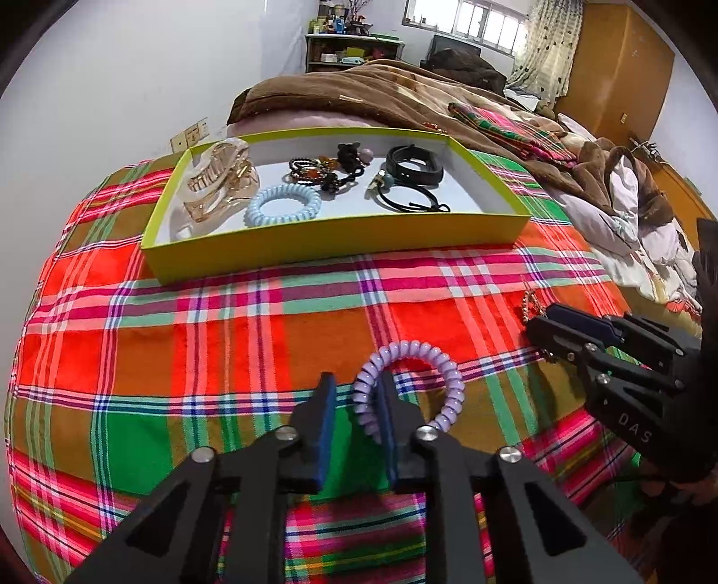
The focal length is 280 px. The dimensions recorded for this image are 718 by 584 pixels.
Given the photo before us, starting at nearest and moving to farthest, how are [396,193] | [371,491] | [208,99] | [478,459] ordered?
[478,459]
[371,491]
[396,193]
[208,99]

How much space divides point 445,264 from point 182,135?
118.2cm

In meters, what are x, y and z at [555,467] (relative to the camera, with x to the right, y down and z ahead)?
(0.113, 0.089, 0.105)

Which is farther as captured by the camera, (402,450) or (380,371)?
(380,371)

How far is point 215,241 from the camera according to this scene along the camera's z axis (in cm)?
13.2

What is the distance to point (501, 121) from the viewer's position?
595mm

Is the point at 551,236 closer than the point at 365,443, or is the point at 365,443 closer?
the point at 365,443

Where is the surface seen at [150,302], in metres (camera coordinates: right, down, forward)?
(-0.125, -0.004, 0.135)

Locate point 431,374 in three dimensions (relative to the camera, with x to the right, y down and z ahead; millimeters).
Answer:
(38, 32, 131)

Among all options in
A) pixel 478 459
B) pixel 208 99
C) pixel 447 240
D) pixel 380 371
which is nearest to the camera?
pixel 478 459

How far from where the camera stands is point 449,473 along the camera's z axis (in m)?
0.061

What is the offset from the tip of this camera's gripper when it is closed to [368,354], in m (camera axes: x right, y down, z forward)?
(0.007, -0.013, 0.006)

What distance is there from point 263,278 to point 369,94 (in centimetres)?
46.6

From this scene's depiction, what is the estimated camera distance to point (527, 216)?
178 mm

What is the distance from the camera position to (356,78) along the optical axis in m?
0.463

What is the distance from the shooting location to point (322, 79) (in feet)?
1.293

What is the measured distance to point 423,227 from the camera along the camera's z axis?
0.165 meters

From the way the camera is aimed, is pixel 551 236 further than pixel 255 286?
Yes

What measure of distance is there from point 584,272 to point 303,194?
0.888 ft

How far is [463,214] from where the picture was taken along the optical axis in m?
0.162

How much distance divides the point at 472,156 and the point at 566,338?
20.2cm

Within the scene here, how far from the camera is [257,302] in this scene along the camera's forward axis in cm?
14.5

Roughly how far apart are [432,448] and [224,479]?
0.061m

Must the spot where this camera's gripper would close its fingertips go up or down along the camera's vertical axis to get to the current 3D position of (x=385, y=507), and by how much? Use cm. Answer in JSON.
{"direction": "down", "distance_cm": 5.0}

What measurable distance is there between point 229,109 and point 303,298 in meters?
1.430

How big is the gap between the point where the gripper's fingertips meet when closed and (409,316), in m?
0.048

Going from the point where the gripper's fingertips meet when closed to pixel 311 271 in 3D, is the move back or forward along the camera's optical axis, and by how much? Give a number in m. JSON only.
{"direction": "forward", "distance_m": 0.031}
